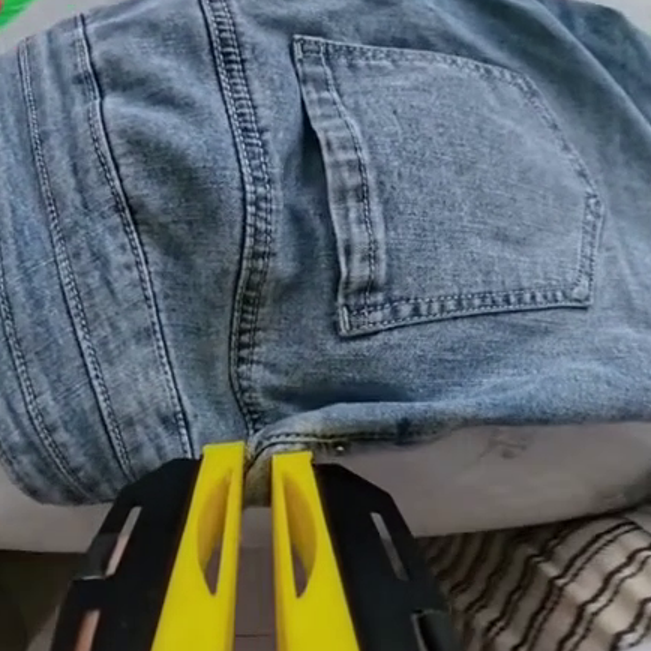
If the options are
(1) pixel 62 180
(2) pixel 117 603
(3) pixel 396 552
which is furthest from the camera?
(1) pixel 62 180

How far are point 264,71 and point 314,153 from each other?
1.26 inches

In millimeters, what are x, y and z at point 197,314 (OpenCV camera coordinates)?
(-39, -5, 128)

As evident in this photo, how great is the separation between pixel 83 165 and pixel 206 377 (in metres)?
0.077

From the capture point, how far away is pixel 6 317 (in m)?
0.109

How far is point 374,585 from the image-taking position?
0.231ft

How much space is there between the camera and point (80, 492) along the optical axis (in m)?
0.123

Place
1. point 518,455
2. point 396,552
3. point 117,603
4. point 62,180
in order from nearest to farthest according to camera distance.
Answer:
point 117,603
point 396,552
point 62,180
point 518,455

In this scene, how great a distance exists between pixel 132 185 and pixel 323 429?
9.3cm

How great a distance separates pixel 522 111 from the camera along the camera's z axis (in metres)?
0.162

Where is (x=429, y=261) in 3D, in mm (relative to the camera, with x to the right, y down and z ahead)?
(33, -21, 137)

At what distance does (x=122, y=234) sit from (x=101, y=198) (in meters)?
0.013

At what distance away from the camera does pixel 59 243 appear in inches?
4.53

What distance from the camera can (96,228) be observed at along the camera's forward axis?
0.117 m

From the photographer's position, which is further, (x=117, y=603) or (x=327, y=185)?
(x=327, y=185)

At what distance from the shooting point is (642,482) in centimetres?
18.9

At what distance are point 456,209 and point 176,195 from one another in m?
0.089

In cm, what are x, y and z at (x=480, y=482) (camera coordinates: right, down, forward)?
(6.9, 6.4, 16.9)

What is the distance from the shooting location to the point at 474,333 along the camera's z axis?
0.455ft

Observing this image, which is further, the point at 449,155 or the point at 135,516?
the point at 449,155

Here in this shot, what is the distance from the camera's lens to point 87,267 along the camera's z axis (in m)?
0.117

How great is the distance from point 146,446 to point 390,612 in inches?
3.60
